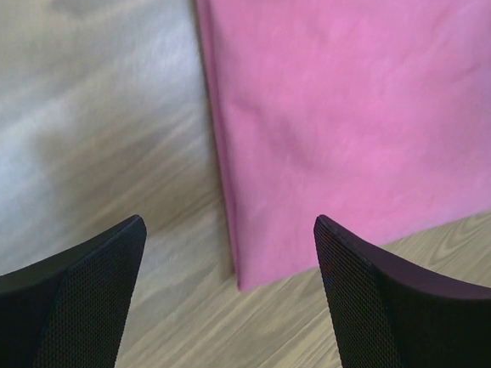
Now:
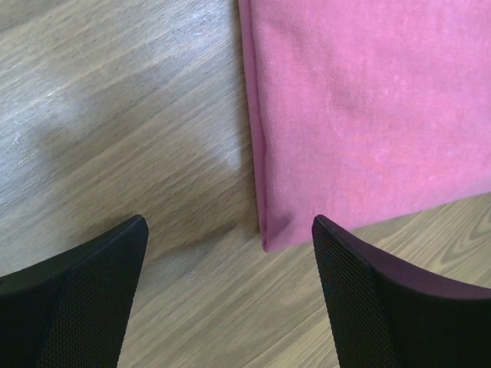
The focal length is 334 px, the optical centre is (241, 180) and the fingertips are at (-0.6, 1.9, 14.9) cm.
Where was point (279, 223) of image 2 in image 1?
[251, 264]
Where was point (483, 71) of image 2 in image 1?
[422, 128]
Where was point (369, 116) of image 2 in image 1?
[324, 172]
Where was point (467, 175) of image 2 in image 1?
[415, 215]
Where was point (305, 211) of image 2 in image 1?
[273, 254]
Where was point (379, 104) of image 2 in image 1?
[332, 162]
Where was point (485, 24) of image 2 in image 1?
[421, 88]
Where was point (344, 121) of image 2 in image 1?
[302, 178]
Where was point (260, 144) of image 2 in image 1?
[231, 199]
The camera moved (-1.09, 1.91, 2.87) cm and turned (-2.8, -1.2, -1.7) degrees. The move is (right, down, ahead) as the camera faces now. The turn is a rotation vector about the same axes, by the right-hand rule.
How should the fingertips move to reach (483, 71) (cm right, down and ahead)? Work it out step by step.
Match in image 1: (422, 128)
Lens distortion: small
Corrected for the turn = (422, 128) rotated by (2.8, 1.2, 1.7) degrees = (435, 116)
Shift in x = 435 − 483 = -48 px
Pixels from centre = 435 − 241 = 194 px
Depth = (focal length × move right − pixels from centre × move ahead) / shift = (334 × (-1.09) − 194 × 2.87) / (-48) = (-364.06 − 556.78) / (-48) = -920.84 / (-48) = 19.2 cm
Right of the camera ≈ 14.1 cm
Down from the camera ≈ -6.4 cm
Offset = (right, down, depth) − fingertips = (14.1, -6.4, 19.2) − (-0.6, 1.9, 14.9) = (14.7, -8.3, 4.3) cm
Would closing now pinch that exact spot? no
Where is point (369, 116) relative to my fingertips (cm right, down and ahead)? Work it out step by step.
Match in image 1: (324, 172)
Lens distortion: small
Corrected for the turn = (324, 172) rotated by (2.8, 1.2, 1.7) degrees = (332, 158)
Shift in y = 158 − 116 = 42 px
Pixels from centre = 158 − 180 = -22 px
Depth = (focal length × move down − pixels from centre × move ahead) / shift = (334 × 1.91 − (-22) × 2.87) / 42 = (637.94 − (-63.14)) / 42 = 701.08 / 42 = 16.7 cm
Right of the camera = (x − centre x) × depth / focal length = (369 − 241) × 16.7 / 334 = 6.4 cm
Down from the camera = (y − centre y) × depth / focal length = (116 − 180) × 16.7 / 334 = -3.2 cm
Offset = (right, down, depth) − fingertips = (6.4, -3.2, 16.7) − (-0.6, 1.9, 14.9) = (7.0, -5.1, 1.8) cm
Would closing now pinch that exact spot? no
